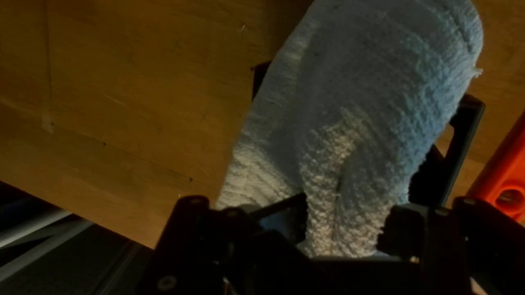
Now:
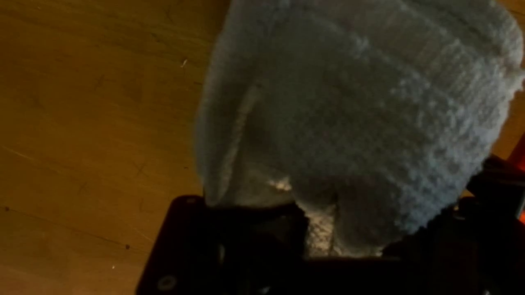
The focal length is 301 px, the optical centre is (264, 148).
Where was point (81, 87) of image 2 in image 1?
[162, 48]
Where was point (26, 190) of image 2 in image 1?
[118, 129]
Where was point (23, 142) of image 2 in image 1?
[118, 91]
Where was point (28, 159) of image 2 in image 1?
[122, 104]
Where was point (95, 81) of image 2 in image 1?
[174, 43]
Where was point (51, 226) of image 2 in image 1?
[135, 159]
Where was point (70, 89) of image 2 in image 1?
[155, 49]
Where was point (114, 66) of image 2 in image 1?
[188, 31]
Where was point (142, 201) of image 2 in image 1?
[204, 142]
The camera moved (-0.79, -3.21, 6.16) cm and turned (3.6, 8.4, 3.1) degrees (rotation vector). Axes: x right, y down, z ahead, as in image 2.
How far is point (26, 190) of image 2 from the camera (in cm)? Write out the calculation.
Match in image 1: (118, 129)
Lens distortion: small
With the camera's turn undone = (118, 129) rotated by (-3.6, -8.4, -3.1) degrees = (59, 157)
Disparity in x = 59 - 26 = 33 px
Pixels from centre = 59 - 264 = -205 px
Depth = (focal length * move right - pixels from centre * move ahead) / disparity = (301 * (-0.79) - (-205) * 6.16) / 33 = (-237.79 - (-1262.8)) / 33 = 1025.01 / 33 = 31.1 cm
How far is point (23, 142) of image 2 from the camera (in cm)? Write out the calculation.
Match in image 1: (118, 91)
Lens distortion: small
With the camera's turn undone = (118, 91) rotated by (-3.6, -8.4, -3.1) degrees = (58, 116)
Disparity in x = 58 - 23 = 35 px
Pixels from centre = 58 - 264 = -206 px
Depth = (focal length * move right - pixels from centre * move ahead) / disparity = (301 * (-0.79) - (-206) * 6.16) / 35 = (-237.79 - (-1268.96)) / 35 = 1031.17 / 35 = 29.5 cm
